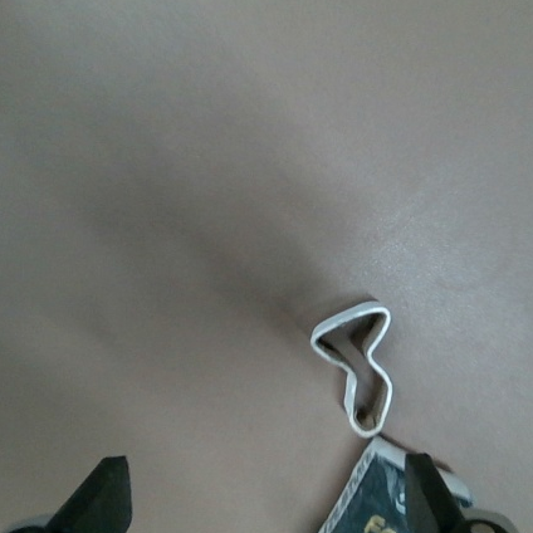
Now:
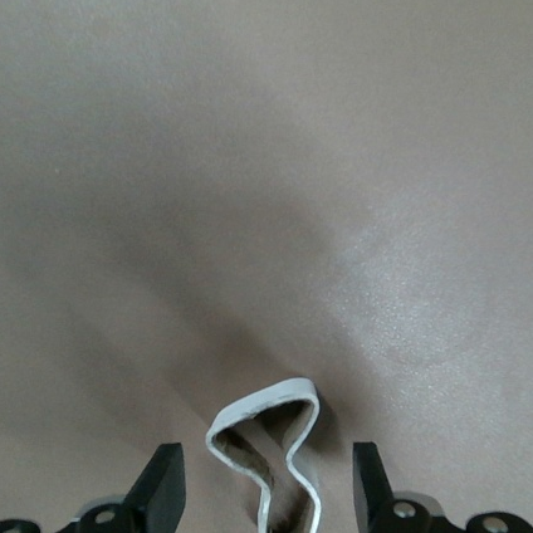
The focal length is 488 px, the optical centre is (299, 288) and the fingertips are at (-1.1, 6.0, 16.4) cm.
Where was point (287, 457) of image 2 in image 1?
[368, 354]
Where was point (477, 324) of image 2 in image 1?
[504, 259]
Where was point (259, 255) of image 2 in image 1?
[335, 217]
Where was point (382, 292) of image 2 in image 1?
[433, 236]
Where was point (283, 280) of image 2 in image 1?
[360, 230]
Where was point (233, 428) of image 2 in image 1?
[329, 334]
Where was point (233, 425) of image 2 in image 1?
[330, 331]
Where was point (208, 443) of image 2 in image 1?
[312, 344]
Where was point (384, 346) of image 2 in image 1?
[434, 276]
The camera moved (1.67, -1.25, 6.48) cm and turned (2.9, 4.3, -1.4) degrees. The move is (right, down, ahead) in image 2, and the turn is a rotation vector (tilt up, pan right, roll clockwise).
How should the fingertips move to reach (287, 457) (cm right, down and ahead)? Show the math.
Match in image 1: (368, 354)
Lens distortion: small
Without the rotation = (368, 354) rotated by (-2.9, -4.3, 1.4) degrees = (329, 380)
Parallax in y = 380 - 457 = -77 px
Pixels from centre = 380 - 288 = 92 px
Depth = (focal length · move down - pixels from centre · move ahead) / parallax = (488 · (-1.25) - 92 · 6.48) / (-77) = (-610 - 596.16) / (-77) = -1206.16 / (-77) = 15.7 cm
Right of the camera = (x - centre x) · depth / focal length = (287 - 299) · 15.7 / 488 = -0.4 cm
Down from the camera = (y - centre y) · depth / focal length = (457 - 288) · 15.7 / 488 = 5.4 cm
Offset = (right, down, depth) - fingertips = (-0.4, 5.4, 15.7) - (-1.1, 6.0, 16.4) = (0.7, -0.6, -0.7) cm
Between the fingers? yes
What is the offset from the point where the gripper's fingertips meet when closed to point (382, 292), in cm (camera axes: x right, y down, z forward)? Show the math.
Match in image 1: (433, 236)
Lens distortion: small
Without the rotation = (433, 236) rotated by (-2.9, -4.3, 1.4) degrees = (395, 264)
Parallax in y = 264 - 292 = -28 px
Pixels from centre = 264 - 288 = -24 px
Depth = (focal length · move down - pixels from centre · move ahead) / parallax = (488 · (-1.25) - (-24) · 6.48) / (-28) = (-610 - (-155.52)) / (-28) = -454.48 / (-28) = 16.2 cm
Right of the camera = (x - centre x) · depth / focal length = (382 - 299) · 16.2 / 488 = 2.8 cm
Down from the camera = (y - centre y) · depth / focal length = (292 - 288) · 16.2 / 488 = 0.1 cm
Offset = (right, down, depth) - fingertips = (2.8, 0.1, 16.2) - (-1.1, 6.0, 16.4) = (3.9, -5.9, -0.2) cm
Between the fingers? no
